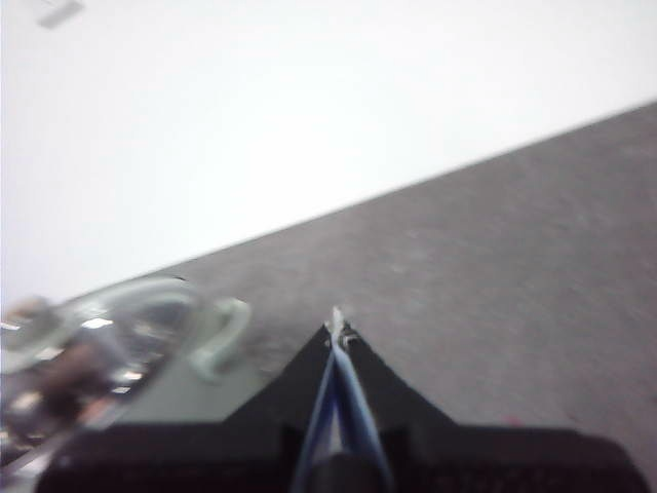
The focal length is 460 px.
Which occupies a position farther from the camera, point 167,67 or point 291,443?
point 167,67

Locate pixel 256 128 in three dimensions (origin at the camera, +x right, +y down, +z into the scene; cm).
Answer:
(-13.7, -19.8, 78.8)

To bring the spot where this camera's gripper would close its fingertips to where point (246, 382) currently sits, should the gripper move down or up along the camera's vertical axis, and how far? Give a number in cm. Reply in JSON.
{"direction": "down", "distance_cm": 8.7}

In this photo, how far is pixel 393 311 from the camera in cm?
50.0

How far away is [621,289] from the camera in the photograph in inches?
15.47

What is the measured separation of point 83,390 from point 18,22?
65.7 cm

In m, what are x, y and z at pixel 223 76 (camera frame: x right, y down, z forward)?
(-0.183, -0.273, 0.751)

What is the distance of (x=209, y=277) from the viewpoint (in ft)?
2.68

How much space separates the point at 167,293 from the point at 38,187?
0.63 metres

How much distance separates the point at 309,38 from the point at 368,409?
0.71 m

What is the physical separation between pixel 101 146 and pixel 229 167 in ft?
0.77

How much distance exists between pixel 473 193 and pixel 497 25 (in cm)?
24.1

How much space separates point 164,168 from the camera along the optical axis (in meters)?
0.85

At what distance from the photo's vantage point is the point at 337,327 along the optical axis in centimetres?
12.4

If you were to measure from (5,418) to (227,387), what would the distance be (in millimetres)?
203

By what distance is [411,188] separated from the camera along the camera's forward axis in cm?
80.1

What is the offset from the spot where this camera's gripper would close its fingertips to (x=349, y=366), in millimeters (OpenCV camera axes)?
(3, 1, -32)

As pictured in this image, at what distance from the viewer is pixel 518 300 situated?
17.07 inches

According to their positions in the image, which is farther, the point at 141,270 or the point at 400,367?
the point at 141,270

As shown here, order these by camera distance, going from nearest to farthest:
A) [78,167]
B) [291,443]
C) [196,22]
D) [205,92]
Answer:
[291,443], [196,22], [205,92], [78,167]

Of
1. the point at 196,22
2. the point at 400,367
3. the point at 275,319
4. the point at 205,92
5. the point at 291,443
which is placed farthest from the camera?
the point at 205,92

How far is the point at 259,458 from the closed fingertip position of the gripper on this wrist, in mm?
81

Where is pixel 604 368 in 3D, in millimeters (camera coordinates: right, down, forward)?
(191, 88, 332)

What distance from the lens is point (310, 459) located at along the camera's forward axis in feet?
0.28

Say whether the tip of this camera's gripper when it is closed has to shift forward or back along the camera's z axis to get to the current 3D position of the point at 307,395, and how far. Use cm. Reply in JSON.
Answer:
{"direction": "back", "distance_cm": 4.5}

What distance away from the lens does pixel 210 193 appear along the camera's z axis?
33.76 inches

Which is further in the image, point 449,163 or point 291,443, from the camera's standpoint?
point 449,163
